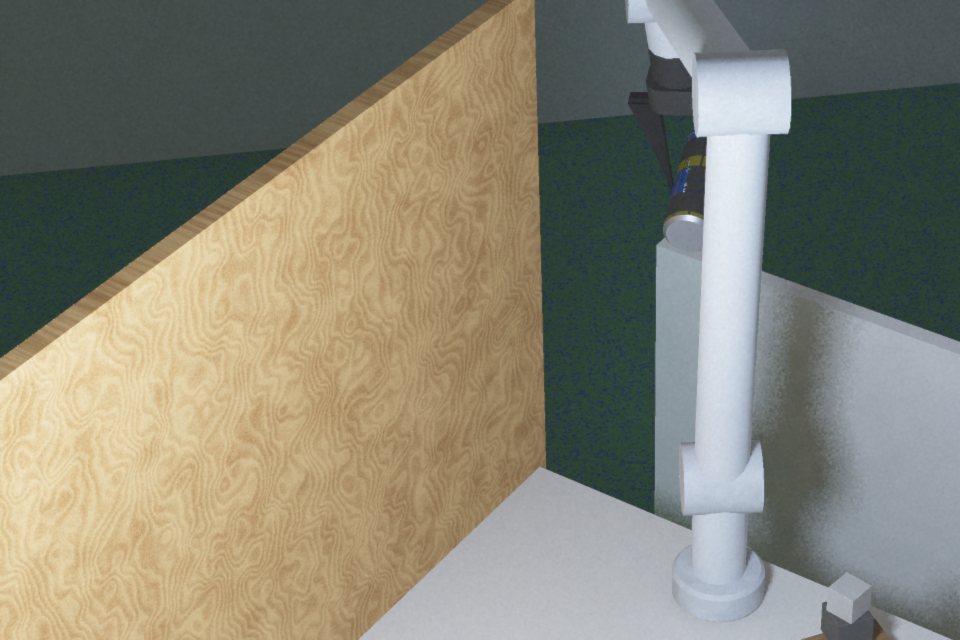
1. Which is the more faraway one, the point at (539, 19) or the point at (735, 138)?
the point at (539, 19)
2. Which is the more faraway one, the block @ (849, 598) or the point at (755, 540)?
the point at (755, 540)
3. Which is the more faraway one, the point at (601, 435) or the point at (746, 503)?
the point at (601, 435)
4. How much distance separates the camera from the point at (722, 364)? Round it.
approx. 2.4 m
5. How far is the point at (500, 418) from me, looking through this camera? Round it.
approx. 2.7 m
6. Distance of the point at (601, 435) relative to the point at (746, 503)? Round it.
approx. 1.8 m
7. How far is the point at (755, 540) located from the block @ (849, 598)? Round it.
approx. 0.6 m
